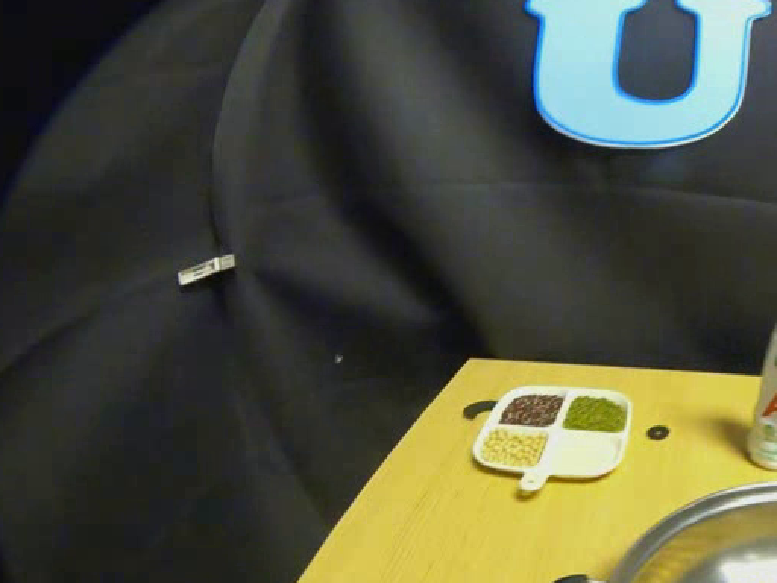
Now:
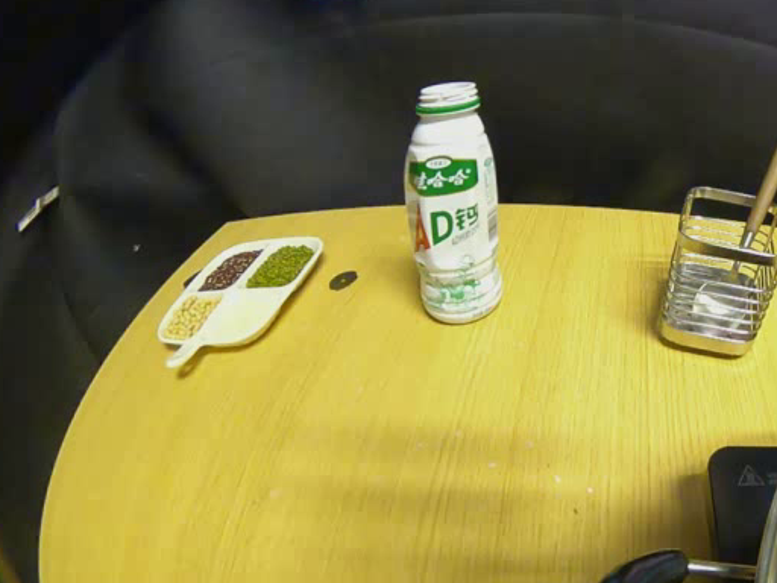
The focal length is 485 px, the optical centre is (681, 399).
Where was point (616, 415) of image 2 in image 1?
out of view
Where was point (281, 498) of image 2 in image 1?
out of view
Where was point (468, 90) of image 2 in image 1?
out of view
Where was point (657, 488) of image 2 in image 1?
out of view
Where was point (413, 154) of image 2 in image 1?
out of view
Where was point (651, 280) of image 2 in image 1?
out of view
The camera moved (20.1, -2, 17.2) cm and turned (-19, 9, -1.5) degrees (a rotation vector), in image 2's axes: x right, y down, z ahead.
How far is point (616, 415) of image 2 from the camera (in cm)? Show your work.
Match in image 1: out of view, so can't triangulate
Depth ≈ 32.0 cm
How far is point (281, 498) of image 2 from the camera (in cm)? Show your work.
Match in image 1: out of view, so can't triangulate
Depth ≈ 21.9 cm
